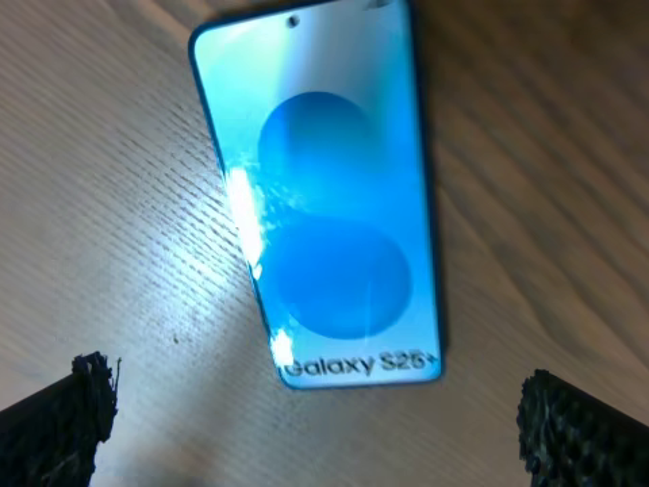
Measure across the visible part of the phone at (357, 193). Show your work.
Actual size ≈ 7.6 cm
Endpoints: (231, 208), (429, 185)
Size in pixels = √((429 - 231)² + (208 - 185)²) = 199 px
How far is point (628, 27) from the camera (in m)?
0.142
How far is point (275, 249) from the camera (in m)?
0.178
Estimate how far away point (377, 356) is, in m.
0.194
